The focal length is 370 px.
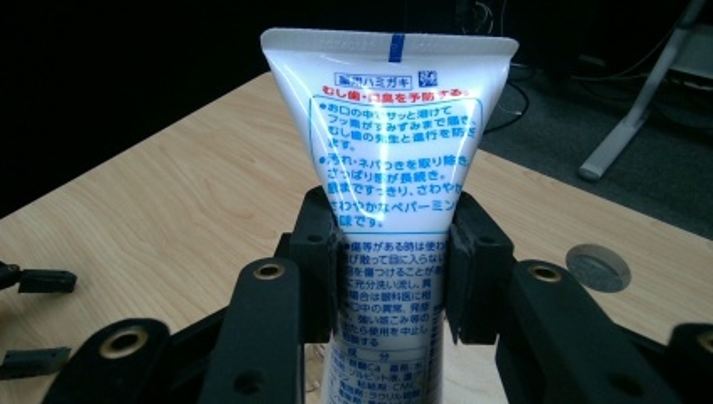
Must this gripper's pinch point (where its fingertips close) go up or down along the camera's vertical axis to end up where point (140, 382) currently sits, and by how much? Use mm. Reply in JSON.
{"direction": "down", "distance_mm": 17}

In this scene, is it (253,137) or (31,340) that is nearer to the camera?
(31,340)

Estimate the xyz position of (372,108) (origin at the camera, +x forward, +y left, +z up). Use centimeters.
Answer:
(8.7, -0.4, 2.2)

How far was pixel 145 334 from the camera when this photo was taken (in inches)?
2.41

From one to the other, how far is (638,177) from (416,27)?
0.955m

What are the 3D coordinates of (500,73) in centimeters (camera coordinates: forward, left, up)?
(8.8, -3.5, 3.2)

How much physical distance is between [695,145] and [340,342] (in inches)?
67.62

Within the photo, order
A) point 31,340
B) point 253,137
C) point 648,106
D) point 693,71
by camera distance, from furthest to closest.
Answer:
point 648,106 > point 693,71 > point 253,137 > point 31,340

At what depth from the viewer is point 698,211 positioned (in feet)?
3.608

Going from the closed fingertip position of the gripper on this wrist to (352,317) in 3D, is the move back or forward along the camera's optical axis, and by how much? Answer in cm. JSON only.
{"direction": "back", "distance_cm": 2.2}

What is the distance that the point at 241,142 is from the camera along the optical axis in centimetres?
49.0

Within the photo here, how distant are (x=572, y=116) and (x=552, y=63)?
0.230 meters

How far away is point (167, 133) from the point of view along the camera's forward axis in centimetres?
52.2

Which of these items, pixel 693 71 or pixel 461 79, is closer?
pixel 461 79

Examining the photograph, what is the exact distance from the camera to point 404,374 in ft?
0.298

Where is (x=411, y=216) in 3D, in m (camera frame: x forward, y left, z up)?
(0.087, -0.013, -0.003)

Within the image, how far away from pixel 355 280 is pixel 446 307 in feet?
0.080

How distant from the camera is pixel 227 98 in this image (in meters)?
0.571

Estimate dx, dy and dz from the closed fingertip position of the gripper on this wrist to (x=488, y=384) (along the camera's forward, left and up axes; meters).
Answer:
(0.149, -0.087, -0.122)

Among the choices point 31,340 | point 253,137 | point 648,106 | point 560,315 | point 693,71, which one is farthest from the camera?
point 648,106

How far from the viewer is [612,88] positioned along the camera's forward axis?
5.103ft

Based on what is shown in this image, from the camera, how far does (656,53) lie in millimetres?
1406

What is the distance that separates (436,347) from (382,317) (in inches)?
0.70

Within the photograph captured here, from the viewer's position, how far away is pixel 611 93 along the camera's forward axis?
1.533 meters

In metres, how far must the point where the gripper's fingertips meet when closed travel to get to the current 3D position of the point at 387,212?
0.026

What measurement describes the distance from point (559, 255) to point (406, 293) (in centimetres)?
29.6
